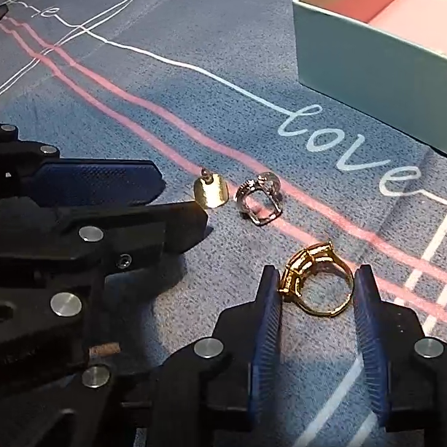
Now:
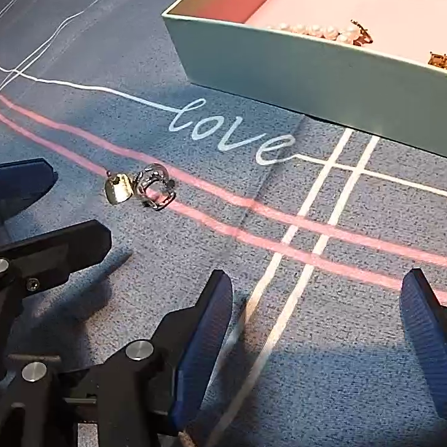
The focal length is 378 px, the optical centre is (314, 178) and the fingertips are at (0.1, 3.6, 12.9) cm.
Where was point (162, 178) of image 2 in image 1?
[269, 189]
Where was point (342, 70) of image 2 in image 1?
out of view
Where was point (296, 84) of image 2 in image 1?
[429, 112]
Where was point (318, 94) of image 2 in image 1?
out of view
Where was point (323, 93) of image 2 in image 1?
out of view
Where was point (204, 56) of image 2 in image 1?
[333, 59]
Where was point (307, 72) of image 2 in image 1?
out of view
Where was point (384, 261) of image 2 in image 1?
out of view
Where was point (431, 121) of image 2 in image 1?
out of view
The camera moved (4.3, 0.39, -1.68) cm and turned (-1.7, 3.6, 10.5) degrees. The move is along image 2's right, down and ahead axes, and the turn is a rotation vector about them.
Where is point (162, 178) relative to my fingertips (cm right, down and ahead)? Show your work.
In image 1: (269, 189)
Lens distortion: too large to triangulate
Depth by eye: about 16.5 cm
Right of the camera: about -7.0 cm
Down from the camera: about 0.0 cm
From the fingertips = (right, down, depth) - fingertips = (-7.0, 0.0, 16.5) - (0.1, 3.6, 12.9) = (-7.1, -3.6, 3.6) cm
Is that point where the fingertips would close? no
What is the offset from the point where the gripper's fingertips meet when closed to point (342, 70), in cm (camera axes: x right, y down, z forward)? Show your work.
In image 1: out of view, so can't triangulate
Depth by eye: about 15.0 cm
Right of the camera = (x - centre x) * depth / focal length = (342 - 314) * 15.0 / 378 = 1.1 cm
Down from the camera = (y - centre y) * depth / focal length = (70 - 178) * 15.0 / 378 = -4.3 cm
From the fingertips = (right, down, depth) - fingertips = (1.1, -4.3, 15.0) - (0.1, 3.6, 12.9) = (1.0, -7.9, 2.1) cm
Is that point where the fingertips would close? no
